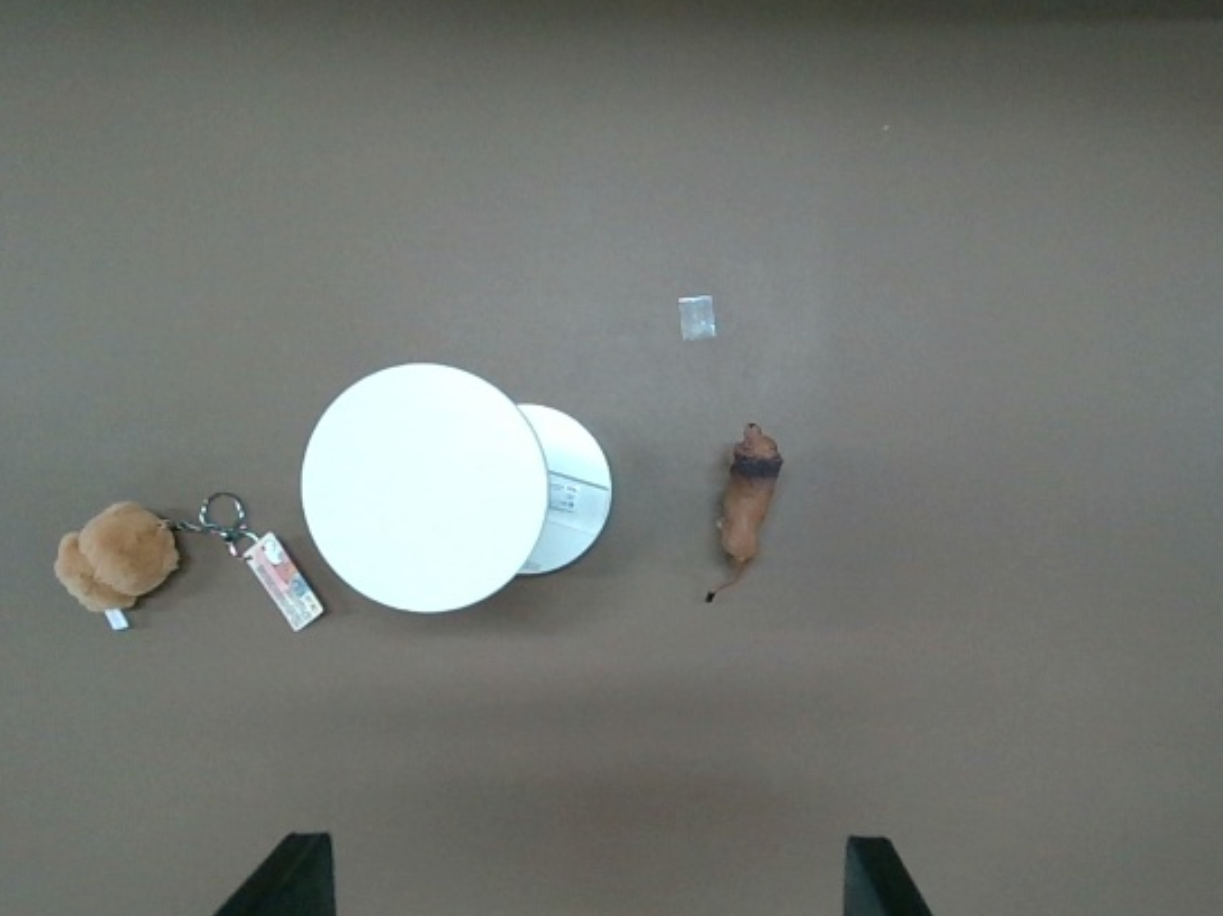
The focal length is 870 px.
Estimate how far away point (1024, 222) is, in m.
0.631
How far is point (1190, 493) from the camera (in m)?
0.647
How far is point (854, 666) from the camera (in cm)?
65.0
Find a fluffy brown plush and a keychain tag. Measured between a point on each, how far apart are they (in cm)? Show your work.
Fluffy brown plush: pixel (110, 563), depth ~ 59.2 cm
Keychain tag: pixel (269, 563), depth ~ 63.2 cm
Gap across the image ~ 9.3 cm
Depth gap = 63.2 - 59.2 = 4.0 cm
Straight-line distance = sqrt(gap across the image**2 + depth gap**2) = sqrt(9.3**2 + 4.0**2) = 10.1 cm
